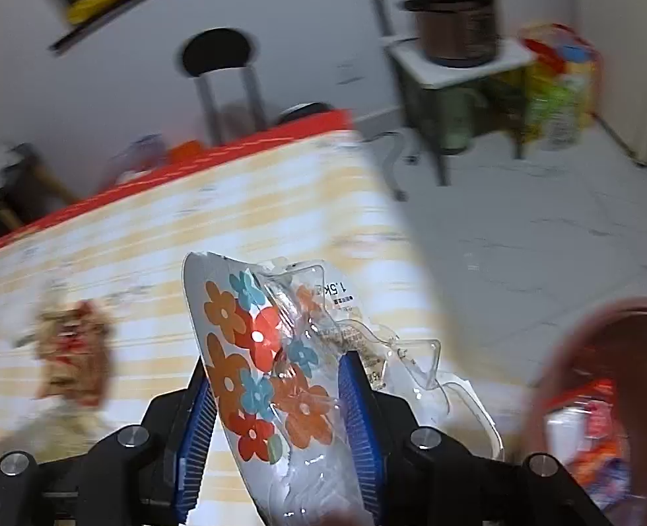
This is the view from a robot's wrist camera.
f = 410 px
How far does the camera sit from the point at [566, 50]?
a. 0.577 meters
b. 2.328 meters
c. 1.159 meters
c
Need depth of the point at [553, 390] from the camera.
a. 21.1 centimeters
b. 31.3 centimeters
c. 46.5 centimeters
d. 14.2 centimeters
b
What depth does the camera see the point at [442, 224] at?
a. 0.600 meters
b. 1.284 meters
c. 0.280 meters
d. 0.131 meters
b
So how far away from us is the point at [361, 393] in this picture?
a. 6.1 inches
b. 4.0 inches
b
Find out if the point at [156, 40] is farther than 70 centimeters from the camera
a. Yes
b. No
a
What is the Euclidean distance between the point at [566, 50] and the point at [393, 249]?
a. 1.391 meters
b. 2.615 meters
a
